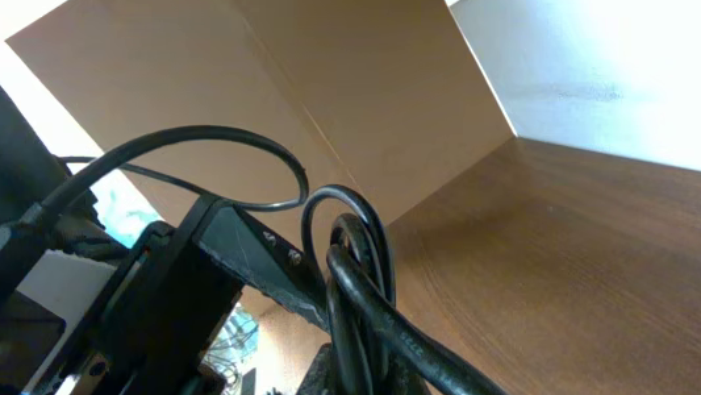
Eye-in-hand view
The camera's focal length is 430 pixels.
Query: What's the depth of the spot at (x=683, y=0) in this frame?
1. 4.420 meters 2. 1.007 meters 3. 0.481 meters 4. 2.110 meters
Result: 3
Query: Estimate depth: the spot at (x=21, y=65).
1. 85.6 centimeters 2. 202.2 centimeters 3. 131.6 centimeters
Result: 1
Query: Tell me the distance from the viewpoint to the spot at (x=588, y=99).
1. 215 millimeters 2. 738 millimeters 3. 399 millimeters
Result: 2
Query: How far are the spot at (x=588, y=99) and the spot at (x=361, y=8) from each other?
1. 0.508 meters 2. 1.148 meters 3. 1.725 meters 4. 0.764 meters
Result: 1
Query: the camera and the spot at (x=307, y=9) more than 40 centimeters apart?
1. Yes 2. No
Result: 1
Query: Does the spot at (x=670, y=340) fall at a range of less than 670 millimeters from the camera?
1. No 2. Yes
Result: 2
